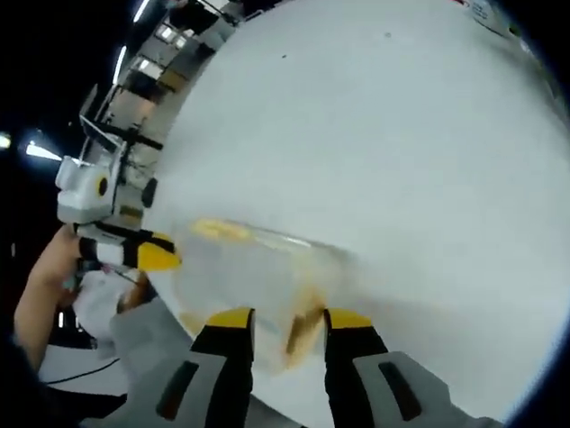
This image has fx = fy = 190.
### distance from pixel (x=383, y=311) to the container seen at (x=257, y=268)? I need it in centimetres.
Somewhere around 15.0 cm.

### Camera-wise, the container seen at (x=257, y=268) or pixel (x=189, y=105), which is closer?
The container seen at (x=257, y=268), I think.

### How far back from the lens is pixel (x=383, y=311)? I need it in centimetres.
Roughly 14.2 cm.

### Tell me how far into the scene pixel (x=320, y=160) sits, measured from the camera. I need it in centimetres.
It's about 20.8 cm away.

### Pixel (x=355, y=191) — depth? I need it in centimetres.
The camera is 18.0 cm from pixel (x=355, y=191).

